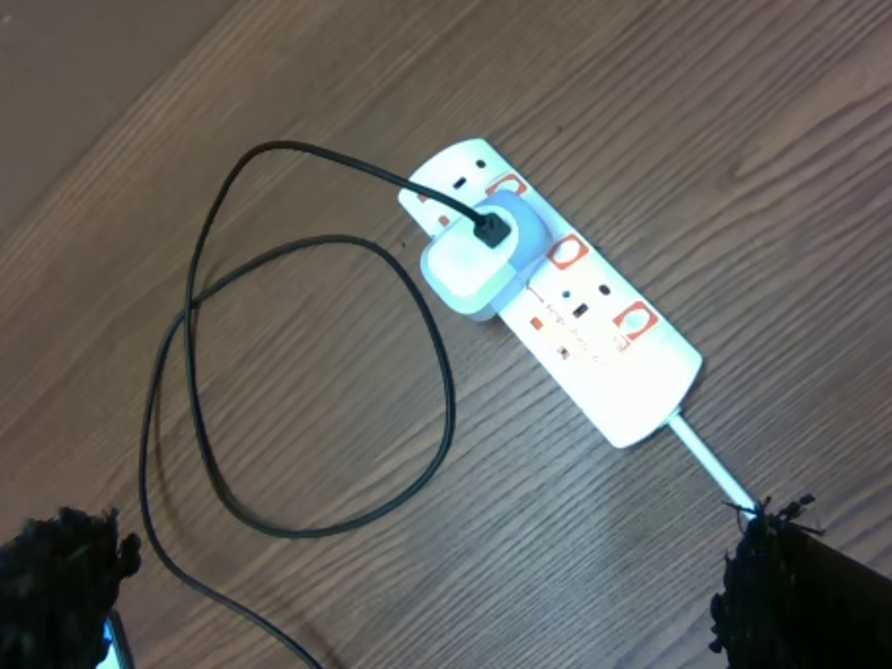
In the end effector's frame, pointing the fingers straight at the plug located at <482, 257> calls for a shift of 1.0 inches right and 1.6 inches down.
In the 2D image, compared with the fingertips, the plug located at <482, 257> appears higher.
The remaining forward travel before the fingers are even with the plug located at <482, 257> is 9.7 inches.
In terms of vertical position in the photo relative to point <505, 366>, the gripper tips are further down.
